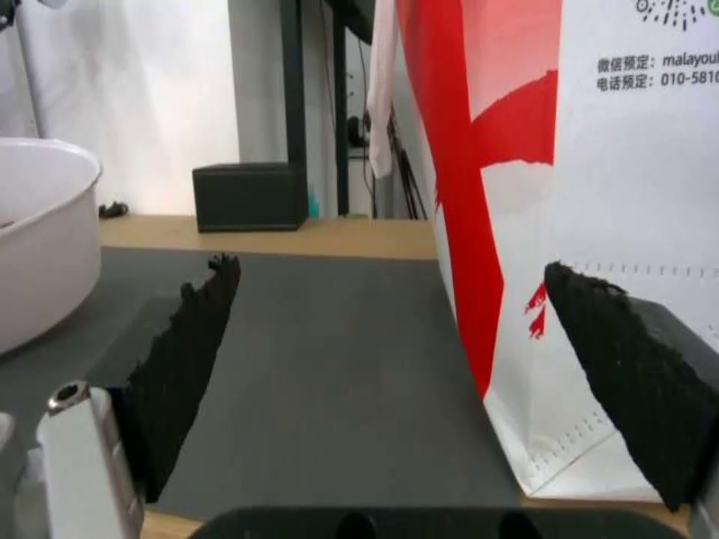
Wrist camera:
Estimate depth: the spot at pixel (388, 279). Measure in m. Around 0.521m.
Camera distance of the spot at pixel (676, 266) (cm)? Roughly 17.9cm from the viewpoint.
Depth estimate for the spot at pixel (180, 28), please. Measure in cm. It's roughly 82.6cm from the lens.
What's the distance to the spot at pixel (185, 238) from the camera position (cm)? Depth: 71.7cm.
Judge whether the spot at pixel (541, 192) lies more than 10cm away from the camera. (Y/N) Y
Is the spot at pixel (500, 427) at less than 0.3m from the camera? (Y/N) Y
